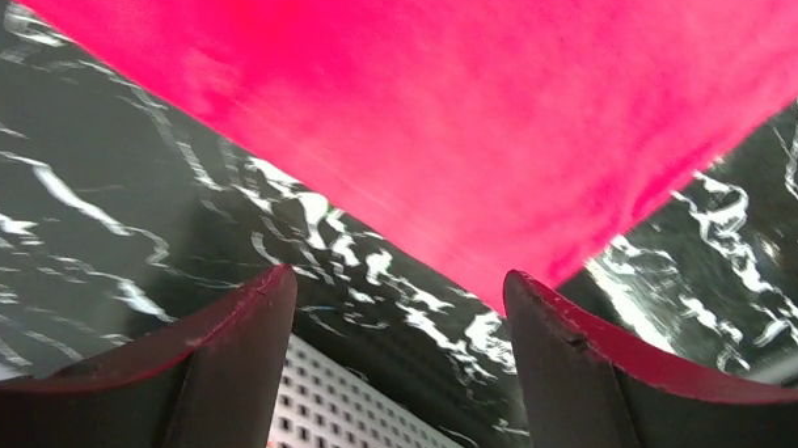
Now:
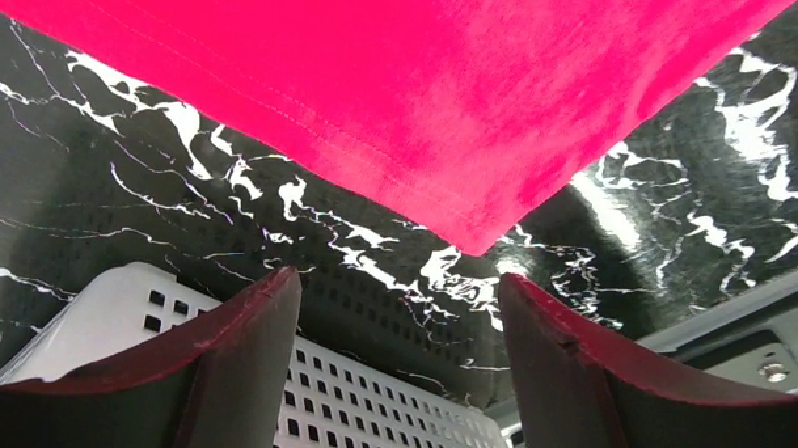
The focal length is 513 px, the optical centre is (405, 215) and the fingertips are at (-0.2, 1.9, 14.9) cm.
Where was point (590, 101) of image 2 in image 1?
[596, 206]
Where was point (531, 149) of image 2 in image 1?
[554, 238]
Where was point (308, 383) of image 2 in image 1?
[360, 409]
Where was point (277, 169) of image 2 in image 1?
[371, 244]
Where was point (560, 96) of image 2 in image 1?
[575, 201]
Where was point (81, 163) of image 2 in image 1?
[237, 231]
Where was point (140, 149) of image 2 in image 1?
[279, 224]
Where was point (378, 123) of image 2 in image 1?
[445, 213]
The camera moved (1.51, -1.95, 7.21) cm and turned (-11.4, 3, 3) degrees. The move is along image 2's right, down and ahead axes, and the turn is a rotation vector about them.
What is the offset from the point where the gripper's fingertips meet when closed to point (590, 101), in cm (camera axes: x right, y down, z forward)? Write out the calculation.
Match in image 1: (596, 206)
Lens distortion: small
With the camera's turn undone = (596, 206) rotated by (11.4, -3, -3) degrees = (567, 94)
Shift in x = 567 − 590 = -23 px
Pixels from centre = 567 − 405 = 162 px
Depth = (focal length × move right − pixels from centre × move ahead) ÷ shift = (513 × 1.51 − 162 × 7.21) ÷ (-23) = (774.63 − 1168.02) ÷ (-23) = -393.39 ÷ (-23) = 17.1 cm
Right of the camera = (x − centre x) × depth ÷ focal length = (590 − 405) × 17.1 ÷ 513 = 6.2 cm
Down from the camera = (y − centre y) × depth ÷ focal length = (101 − 215) × 17.1 ÷ 513 = -3.8 cm
Offset = (right, down, depth) − fingertips = (6.2, -3.8, 17.1) − (-0.2, 1.9, 14.9) = (6.4, -5.7, 2.2) cm
Between the fingers? no
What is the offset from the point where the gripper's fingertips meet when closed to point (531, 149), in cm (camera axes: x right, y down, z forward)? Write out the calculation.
Match in image 1: (554, 238)
Lens distortion: small
With the camera's turn undone = (554, 238) rotated by (11.4, -3, -3) degrees = (525, 129)
Shift in y = 129 − 149 = -20 px
Pixels from centre = 129 − 215 = -86 px
Depth = (focal length × move down − pixels from centre × move ahead) ÷ shift = (513 × (-1.95) − (-86) × 7.21) ÷ (-20) = (-1000.35 − (-620.06)) ÷ (-20) = -380.29 ÷ (-20) = 19.0 cm
Right of the camera = (x − centre x) × depth ÷ focal length = (531 − 405) × 19.0 ÷ 513 = 4.7 cm
Down from the camera = (y − centre y) × depth ÷ focal length = (149 − 215) × 19.0 ÷ 513 = -2.4 cm
Offset = (right, down, depth) − fingertips = (4.7, -2.4, 19.0) − (-0.2, 1.9, 14.9) = (4.9, -4.3, 4.1) cm
Between the fingers? no
